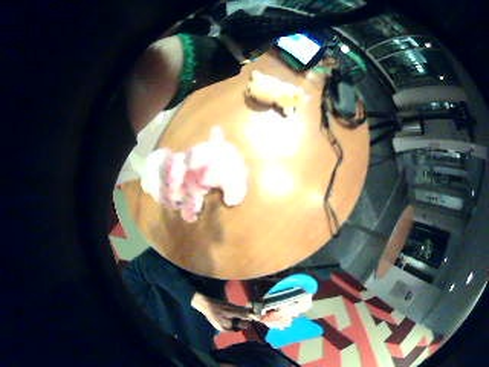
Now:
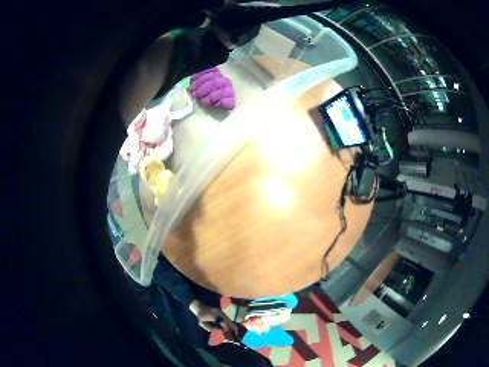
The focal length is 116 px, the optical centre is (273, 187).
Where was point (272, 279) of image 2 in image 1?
[264, 240]
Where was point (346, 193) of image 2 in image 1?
[326, 110]
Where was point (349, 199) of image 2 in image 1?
[333, 119]
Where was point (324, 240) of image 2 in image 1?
[321, 173]
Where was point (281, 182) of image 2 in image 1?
[242, 101]
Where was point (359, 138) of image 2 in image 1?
[314, 48]
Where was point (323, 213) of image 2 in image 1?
[306, 133]
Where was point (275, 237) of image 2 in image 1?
[249, 168]
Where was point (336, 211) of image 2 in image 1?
[323, 132]
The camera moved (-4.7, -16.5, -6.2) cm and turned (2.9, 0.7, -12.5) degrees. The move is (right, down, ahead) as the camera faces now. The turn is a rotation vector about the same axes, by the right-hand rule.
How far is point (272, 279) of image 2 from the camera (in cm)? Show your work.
Same point in image 1: (264, 240)
Lens distortion: too large to triangulate
Depth by eye ≈ 30.4 cm
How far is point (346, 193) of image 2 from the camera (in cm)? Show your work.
Same point in image 1: (326, 110)
Lens distortion: too large to triangulate
Depth by eye ≈ 31.8 cm
